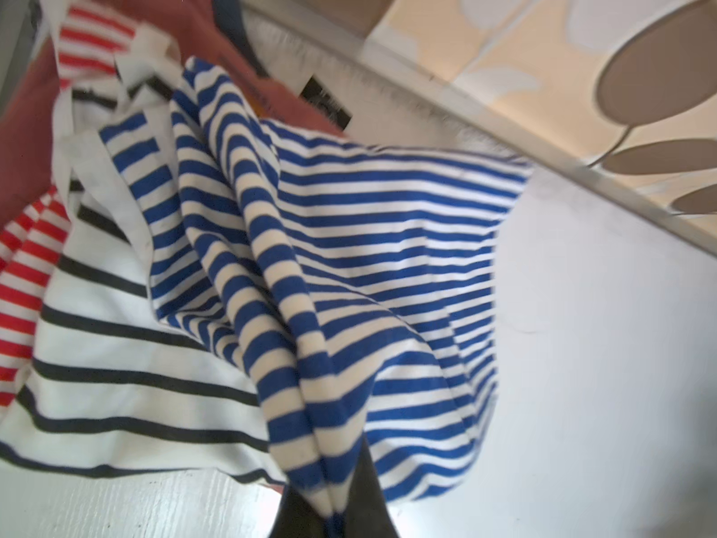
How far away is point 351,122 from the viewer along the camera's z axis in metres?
0.225

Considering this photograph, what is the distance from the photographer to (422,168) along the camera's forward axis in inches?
6.40

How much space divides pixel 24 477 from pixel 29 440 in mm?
95

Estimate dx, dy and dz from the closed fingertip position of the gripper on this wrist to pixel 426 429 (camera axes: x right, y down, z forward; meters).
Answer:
(0.038, 0.017, 0.043)

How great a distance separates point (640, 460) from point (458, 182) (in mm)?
411

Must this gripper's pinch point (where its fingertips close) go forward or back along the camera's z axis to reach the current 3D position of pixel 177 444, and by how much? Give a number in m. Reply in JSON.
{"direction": "forward", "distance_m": 0.034}

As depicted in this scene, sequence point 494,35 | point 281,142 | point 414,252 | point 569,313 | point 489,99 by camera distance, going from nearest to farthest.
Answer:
point 281,142
point 414,252
point 494,35
point 489,99
point 569,313

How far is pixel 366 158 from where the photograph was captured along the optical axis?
15.4 cm

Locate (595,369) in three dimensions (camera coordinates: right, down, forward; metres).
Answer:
(0.246, 0.098, 0.337)

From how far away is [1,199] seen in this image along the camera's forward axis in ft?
0.396

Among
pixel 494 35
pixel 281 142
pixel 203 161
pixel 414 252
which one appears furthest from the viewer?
pixel 494 35

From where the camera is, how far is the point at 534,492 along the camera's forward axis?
12.13 inches

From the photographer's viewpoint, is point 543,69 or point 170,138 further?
point 543,69

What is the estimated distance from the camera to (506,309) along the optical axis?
28.9 cm

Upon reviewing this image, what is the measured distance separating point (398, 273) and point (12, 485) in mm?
245

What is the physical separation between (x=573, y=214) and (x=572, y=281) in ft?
0.207

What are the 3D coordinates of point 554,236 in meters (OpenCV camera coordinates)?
(0.189, -0.029, 0.310)

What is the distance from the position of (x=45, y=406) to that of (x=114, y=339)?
3.2 centimetres

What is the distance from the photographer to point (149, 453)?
126mm

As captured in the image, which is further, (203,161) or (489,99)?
(489,99)

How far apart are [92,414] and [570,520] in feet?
1.412

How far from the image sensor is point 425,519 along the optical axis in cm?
26.1

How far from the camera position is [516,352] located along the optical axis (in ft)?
0.966

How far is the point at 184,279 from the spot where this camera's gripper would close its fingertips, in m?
0.079

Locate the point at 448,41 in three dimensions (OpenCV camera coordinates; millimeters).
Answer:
(68, -163, 236)

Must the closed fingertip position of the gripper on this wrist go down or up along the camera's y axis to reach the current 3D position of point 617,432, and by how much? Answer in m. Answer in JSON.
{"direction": "down", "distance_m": 0.117}
